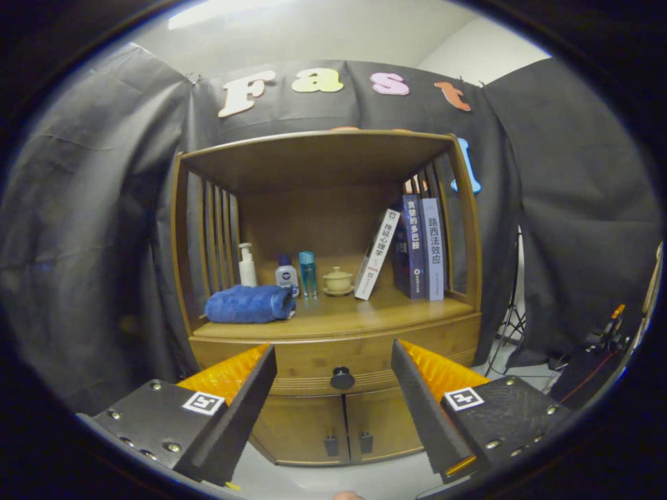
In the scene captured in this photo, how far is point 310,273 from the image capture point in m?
0.606

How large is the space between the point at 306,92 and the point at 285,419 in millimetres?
1329

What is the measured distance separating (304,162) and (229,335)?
43.5cm

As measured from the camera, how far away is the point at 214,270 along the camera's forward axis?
1.540ft

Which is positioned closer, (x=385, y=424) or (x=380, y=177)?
(x=385, y=424)

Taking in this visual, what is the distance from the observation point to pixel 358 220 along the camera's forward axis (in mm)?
706

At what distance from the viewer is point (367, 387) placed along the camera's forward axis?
32.6 centimetres

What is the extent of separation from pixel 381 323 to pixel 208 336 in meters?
0.305

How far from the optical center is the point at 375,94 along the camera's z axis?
827mm

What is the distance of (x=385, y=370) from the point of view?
0.330 metres

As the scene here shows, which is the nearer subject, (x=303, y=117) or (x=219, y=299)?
(x=219, y=299)

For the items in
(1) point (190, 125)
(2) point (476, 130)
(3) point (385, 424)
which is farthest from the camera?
(2) point (476, 130)

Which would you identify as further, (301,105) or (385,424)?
(301,105)

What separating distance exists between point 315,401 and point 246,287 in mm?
316

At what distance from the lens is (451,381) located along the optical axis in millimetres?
80

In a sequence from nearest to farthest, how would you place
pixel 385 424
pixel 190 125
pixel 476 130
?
pixel 385 424
pixel 190 125
pixel 476 130

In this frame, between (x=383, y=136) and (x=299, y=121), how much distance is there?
0.588 m

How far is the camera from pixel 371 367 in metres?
0.330

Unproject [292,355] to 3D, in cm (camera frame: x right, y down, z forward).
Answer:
(-6.7, 19.4, 32.5)

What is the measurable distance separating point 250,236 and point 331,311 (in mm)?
390

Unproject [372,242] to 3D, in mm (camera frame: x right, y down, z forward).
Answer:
(108, -26, 631)

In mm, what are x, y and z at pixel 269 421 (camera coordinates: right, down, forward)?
(-130, 392, 316)

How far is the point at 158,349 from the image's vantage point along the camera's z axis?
552mm
